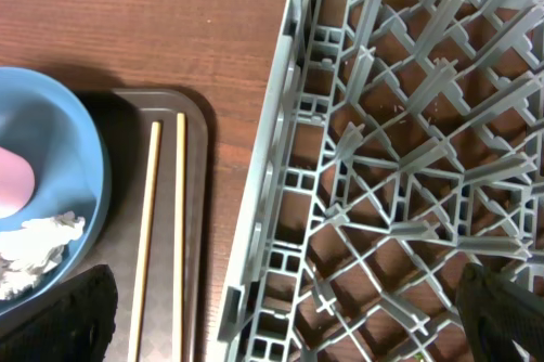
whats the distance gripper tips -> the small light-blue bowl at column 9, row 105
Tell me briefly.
Looks like 341 millimeters.

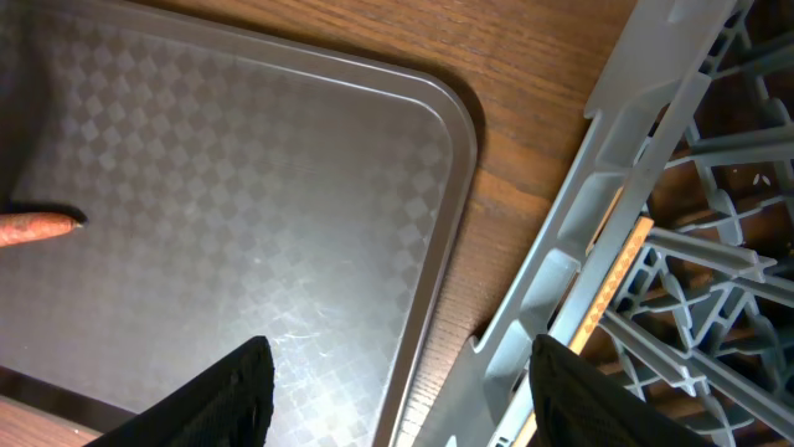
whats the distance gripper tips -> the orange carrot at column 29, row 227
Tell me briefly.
Looks like 319 millimeters.

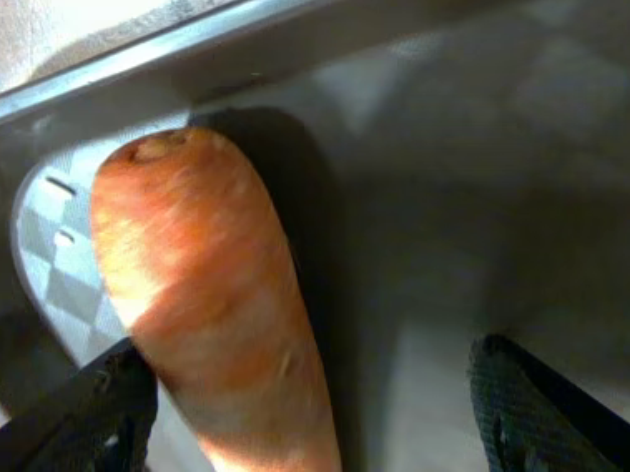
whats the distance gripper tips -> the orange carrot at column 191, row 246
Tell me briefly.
Looks like 34 millimeters.

